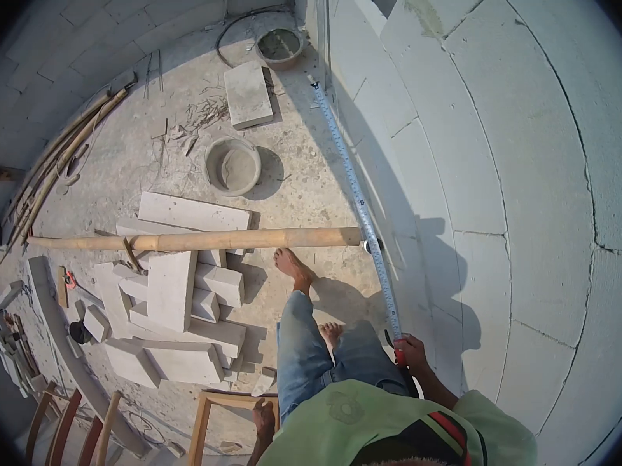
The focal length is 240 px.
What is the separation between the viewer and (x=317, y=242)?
81.5 centimetres

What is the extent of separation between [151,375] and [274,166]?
1.18 metres

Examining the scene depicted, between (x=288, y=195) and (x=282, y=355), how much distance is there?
2.397ft

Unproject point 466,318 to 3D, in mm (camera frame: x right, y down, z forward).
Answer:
(448, 247, 550)

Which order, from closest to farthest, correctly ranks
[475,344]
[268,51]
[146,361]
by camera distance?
1. [475,344]
2. [146,361]
3. [268,51]

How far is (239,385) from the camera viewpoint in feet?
3.83

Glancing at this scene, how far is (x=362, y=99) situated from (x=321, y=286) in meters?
0.89

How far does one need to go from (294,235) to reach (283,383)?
1.596 ft

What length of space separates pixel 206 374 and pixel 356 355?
2.347 ft

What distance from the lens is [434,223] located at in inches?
24.72

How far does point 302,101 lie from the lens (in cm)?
109.1

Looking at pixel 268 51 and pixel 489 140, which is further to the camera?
pixel 268 51

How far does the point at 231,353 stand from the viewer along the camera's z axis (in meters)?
0.94

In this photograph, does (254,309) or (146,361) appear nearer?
(146,361)

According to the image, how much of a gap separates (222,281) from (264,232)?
309 millimetres

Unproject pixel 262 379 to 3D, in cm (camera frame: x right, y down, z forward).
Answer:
(-27.3, 81.1, 111.8)

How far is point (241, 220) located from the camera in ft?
3.32

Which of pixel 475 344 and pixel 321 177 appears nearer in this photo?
pixel 475 344

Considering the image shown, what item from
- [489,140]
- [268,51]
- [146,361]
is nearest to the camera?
[489,140]

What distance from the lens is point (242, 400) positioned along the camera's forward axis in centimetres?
111.6

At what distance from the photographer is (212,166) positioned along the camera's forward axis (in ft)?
3.12

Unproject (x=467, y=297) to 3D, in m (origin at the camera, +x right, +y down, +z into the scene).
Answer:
(0.425, 0.175, 0.530)

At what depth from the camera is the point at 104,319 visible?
103.4 centimetres
